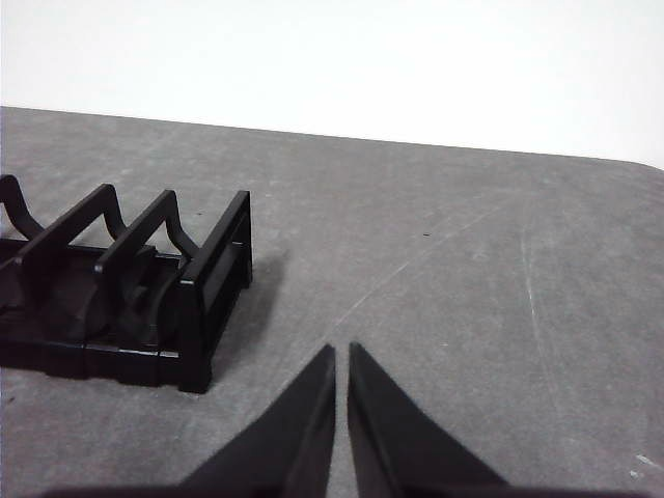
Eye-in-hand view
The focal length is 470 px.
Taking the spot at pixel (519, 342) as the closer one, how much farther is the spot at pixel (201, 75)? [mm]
345
